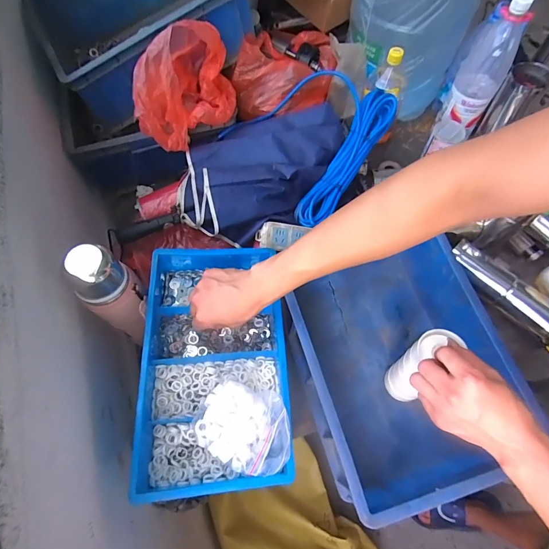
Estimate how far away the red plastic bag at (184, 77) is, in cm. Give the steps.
Edges: (184, 19), (184, 151)
Actual size ~ 24.4 cm
Size in the image = 151 - 19 = 132 px
Focal length ~ 340 px
Depth = focal length * actual size / size in the image = 340 * 24.4 / 132 = 62.8 cm
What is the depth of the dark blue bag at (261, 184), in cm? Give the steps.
Edges: (179, 211), (345, 137)
Actual size ~ 36.2 cm
Size in the image = sqrt((345 - 179)**2 + (211 - 137)**2) = 182 px
Depth = focal length * actual size / size in the image = 340 * 36.2 / 182 = 67.6 cm
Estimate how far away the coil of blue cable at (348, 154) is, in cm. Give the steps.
Edges: (389, 92), (307, 227)
Actual size ~ 32.3 cm
Size in the image = sqrt((389 - 307)**2 + (227 - 92)**2) = 158 px
Depth = focal length * actual size / size in the image = 340 * 32.3 / 158 = 69.5 cm
